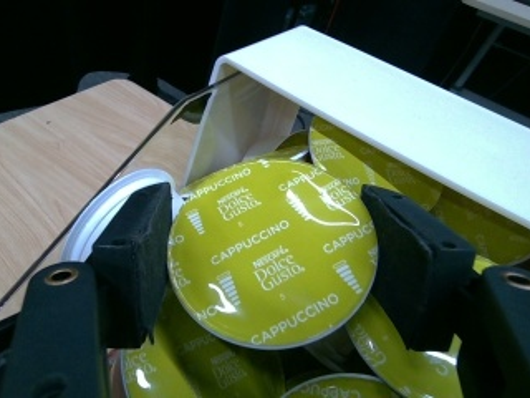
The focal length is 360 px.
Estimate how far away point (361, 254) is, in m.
0.084
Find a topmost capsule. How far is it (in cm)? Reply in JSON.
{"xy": [274, 249], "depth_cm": 8.6}
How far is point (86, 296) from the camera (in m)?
0.061
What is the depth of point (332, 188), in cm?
9.4
